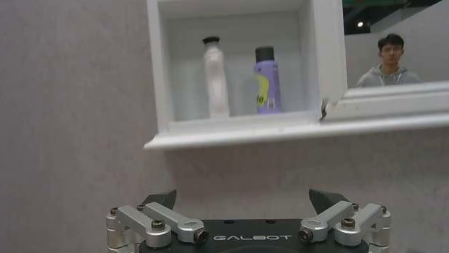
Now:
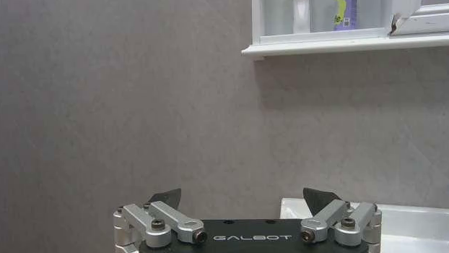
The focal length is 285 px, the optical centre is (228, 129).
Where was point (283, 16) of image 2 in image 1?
[195, 91]
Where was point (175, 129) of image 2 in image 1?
[59, 237]
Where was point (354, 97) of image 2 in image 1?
[284, 181]
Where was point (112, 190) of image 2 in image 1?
out of view
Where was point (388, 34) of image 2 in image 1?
[319, 120]
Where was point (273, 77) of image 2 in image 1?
[188, 163]
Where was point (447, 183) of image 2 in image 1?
out of view
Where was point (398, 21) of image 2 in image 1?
[327, 106]
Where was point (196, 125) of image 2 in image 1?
[91, 230]
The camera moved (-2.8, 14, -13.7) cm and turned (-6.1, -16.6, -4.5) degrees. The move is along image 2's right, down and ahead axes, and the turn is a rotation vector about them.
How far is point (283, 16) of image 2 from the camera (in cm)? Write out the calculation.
Match in image 1: (195, 91)
Lens distortion: small
With the camera's turn undone = (195, 91) rotated by (6.1, 16.6, 4.5) degrees = (283, 60)
Shift in y = 60 - 16 = 44 px
Pixels from centre = 60 - 129 = -69 px
Depth = (focal length × move down - pixels from centre × move ahead) / shift = (285 × 14 - (-69) × (-13.7)) / 44 = (3990 - 945.3) / 44 = 3044.7 / 44 = 69.2 cm
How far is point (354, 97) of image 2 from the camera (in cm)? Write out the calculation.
Match in image 1: (284, 181)
Lens distortion: small
With the camera's turn undone = (284, 181) rotated by (6.1, 16.6, 4.5) degrees = (372, 162)
Shift in y = 162 - 97 = 65 px
Pixels from centre = 162 - 129 = 33 px
Depth = (focal length × move down - pixels from centre × move ahead) / shift = (285 × 14 - 33 × (-13.7)) / 65 = (3990 - (-452.1)) / 65 = 4442.1 / 65 = 68.3 cm
